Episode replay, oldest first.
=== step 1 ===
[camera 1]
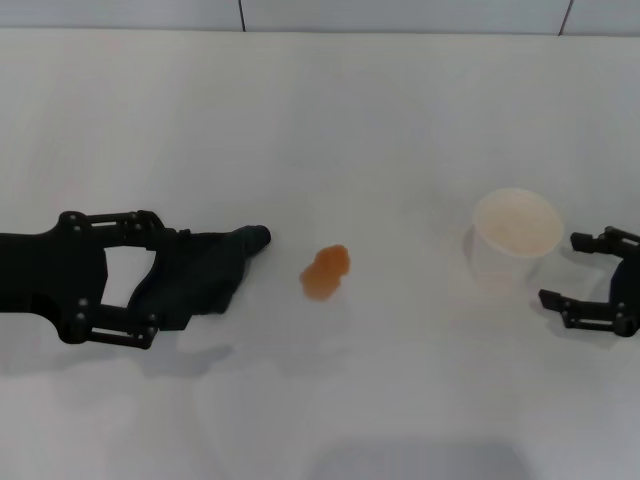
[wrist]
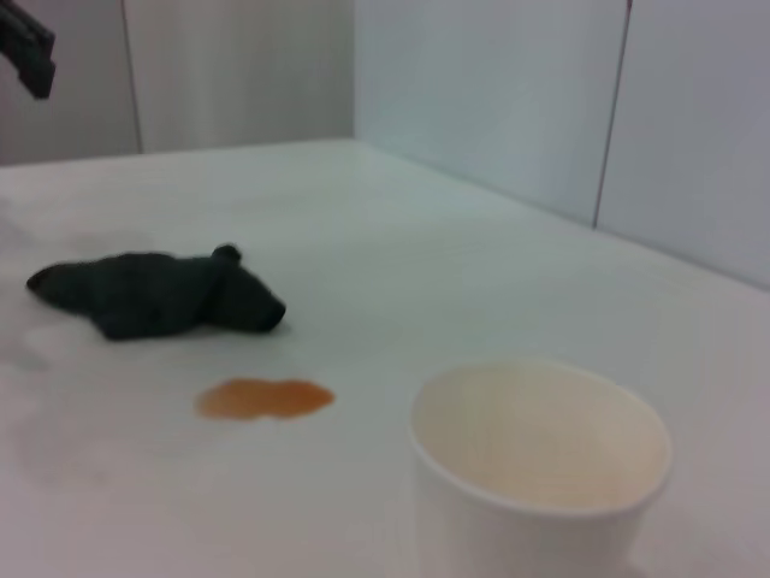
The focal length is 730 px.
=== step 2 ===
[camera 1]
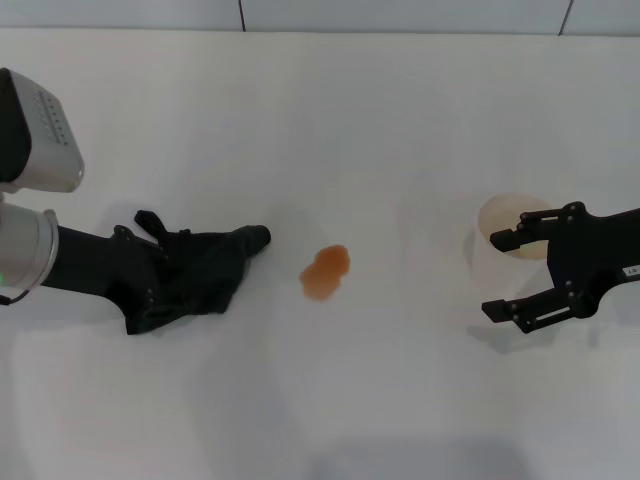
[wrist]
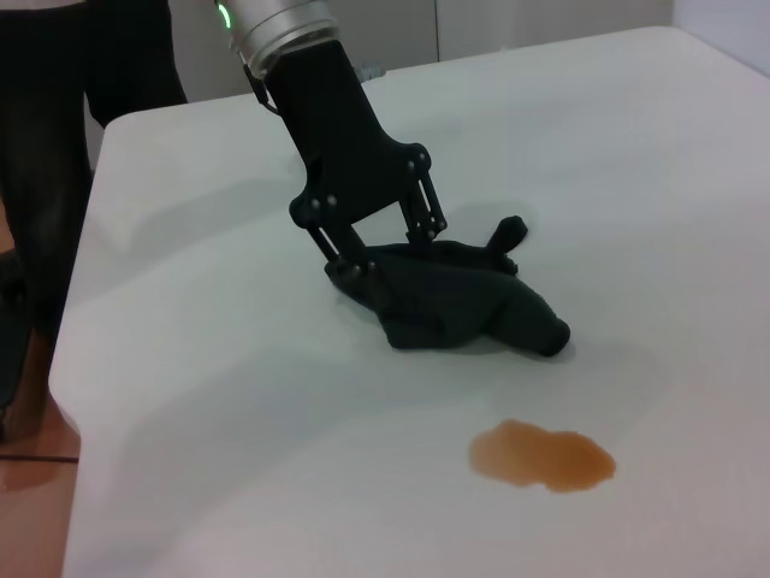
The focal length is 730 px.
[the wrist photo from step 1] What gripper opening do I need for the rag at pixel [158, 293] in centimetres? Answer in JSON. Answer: {"value_cm": 4.8}
